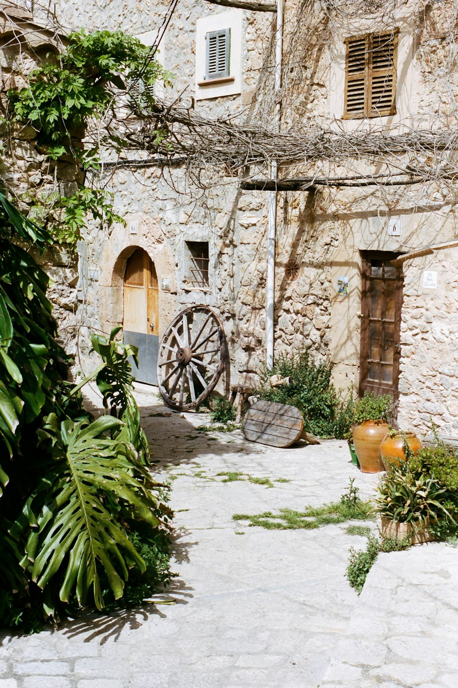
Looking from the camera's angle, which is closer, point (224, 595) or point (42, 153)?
point (224, 595)

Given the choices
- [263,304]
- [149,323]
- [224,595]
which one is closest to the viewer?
[224,595]

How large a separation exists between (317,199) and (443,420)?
10.7ft

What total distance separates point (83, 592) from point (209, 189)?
6.96 m

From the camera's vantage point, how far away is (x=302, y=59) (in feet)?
28.5

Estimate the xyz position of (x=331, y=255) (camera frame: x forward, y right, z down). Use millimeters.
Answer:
(8750, 1228, -1061)

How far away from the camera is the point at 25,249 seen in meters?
6.00

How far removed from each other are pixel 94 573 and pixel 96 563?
302 millimetres

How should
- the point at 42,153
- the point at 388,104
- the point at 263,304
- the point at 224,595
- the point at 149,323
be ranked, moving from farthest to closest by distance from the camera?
the point at 149,323, the point at 263,304, the point at 388,104, the point at 42,153, the point at 224,595

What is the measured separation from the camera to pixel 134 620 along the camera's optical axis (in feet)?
13.6

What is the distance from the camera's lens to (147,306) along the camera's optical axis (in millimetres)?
11430

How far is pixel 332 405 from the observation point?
8.76 metres

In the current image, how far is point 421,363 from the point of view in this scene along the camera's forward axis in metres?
7.09

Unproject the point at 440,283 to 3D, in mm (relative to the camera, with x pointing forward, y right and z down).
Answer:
(6934, 2005, -577)

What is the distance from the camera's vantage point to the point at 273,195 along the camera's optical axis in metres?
9.09

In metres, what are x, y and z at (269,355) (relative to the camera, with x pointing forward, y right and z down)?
(9.22, 0.52, 0.15)

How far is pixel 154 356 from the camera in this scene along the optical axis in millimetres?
11266

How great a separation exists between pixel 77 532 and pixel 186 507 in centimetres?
233

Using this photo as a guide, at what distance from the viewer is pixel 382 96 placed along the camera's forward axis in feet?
26.0

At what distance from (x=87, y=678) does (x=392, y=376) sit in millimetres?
5558

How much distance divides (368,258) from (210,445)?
2822mm
